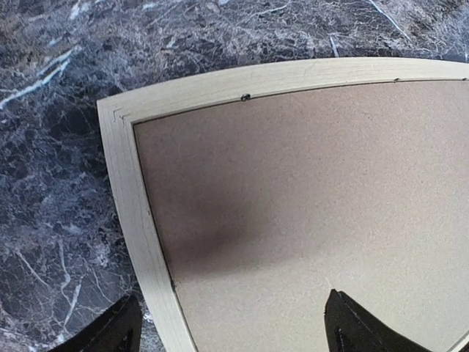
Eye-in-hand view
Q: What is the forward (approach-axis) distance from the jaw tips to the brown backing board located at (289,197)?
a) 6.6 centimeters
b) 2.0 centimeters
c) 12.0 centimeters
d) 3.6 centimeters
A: a) 6.6 centimeters
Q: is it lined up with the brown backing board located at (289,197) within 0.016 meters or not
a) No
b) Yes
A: a) No
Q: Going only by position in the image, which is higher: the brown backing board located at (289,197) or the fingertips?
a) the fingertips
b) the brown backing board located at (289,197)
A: b) the brown backing board located at (289,197)
